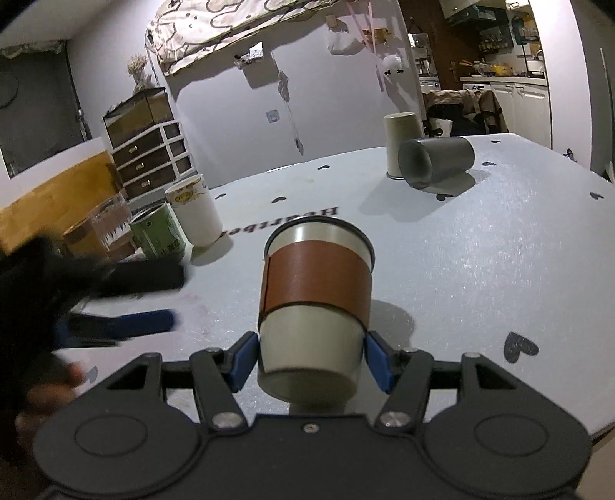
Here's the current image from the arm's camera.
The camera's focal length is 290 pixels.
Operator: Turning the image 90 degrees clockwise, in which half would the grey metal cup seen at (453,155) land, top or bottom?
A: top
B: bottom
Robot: B: bottom
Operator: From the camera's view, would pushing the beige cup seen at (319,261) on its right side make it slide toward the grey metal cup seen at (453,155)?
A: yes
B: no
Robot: B: no
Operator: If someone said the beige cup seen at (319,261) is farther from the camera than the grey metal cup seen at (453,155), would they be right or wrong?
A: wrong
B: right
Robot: A: wrong
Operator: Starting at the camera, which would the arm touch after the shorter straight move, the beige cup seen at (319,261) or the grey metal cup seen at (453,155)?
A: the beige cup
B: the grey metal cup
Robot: A: the beige cup
